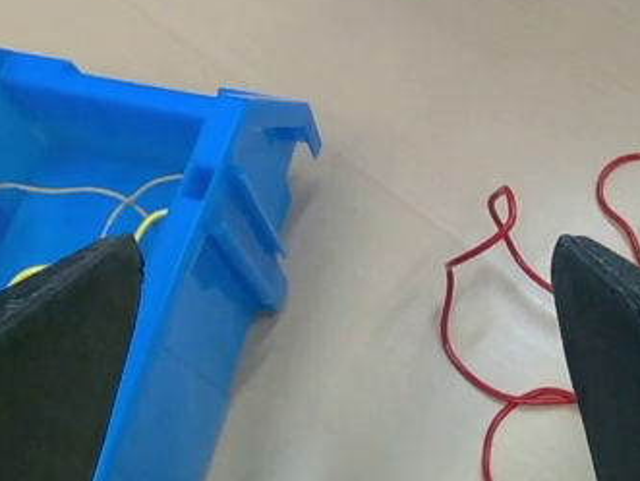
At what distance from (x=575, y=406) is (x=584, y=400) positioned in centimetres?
17.2

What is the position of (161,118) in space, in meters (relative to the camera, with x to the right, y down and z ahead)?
(-0.066, -0.051, 0.318)

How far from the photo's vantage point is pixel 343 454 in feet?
0.989

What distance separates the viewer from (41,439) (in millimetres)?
113

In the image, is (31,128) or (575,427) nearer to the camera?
(575,427)

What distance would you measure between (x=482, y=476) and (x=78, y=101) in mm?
225

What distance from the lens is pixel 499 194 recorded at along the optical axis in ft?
0.987

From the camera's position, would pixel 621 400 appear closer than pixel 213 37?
Yes

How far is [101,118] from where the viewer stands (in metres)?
0.335

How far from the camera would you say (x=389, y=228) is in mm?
335

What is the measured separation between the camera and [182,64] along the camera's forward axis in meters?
0.389

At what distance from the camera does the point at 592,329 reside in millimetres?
126

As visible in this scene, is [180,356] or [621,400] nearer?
[621,400]

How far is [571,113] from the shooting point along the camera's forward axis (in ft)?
1.124

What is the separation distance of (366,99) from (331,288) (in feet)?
0.319

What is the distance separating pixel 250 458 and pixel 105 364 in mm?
181

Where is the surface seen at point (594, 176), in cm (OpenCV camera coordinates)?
(12.2, -2.8, 32.8)
